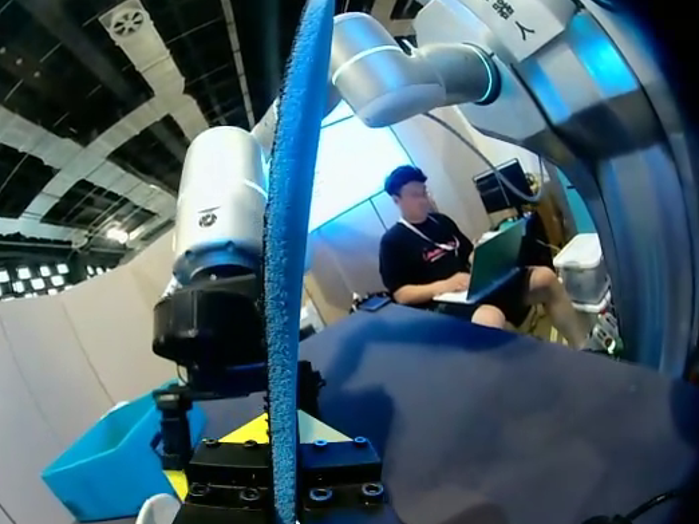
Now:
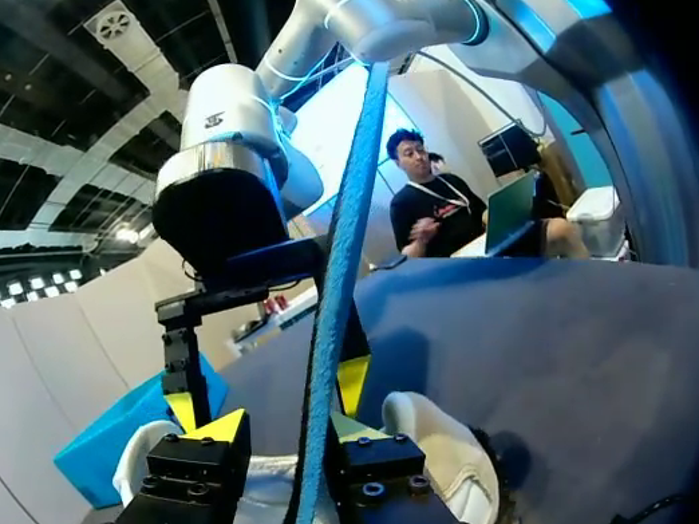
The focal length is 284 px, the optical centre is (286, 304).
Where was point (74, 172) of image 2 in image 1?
[71, 166]
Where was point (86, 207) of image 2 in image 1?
[79, 202]
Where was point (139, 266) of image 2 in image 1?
[126, 273]
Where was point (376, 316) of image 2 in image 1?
[354, 365]
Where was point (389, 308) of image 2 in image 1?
[365, 358]
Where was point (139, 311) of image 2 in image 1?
[124, 321]
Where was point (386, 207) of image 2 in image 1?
[376, 241]
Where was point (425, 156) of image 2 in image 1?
[419, 197]
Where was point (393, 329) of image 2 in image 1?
[366, 384]
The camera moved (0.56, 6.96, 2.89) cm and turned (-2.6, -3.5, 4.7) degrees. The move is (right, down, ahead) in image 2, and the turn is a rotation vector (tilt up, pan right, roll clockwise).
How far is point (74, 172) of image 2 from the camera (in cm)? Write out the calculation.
In image 1: (71, 166)
Lens distortion: too large to triangulate
Depth by eye ≈ 392.8 cm
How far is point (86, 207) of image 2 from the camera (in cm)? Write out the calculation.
In image 1: (79, 202)
Lens distortion: too large to triangulate
Depth by eye ≈ 517.3 cm
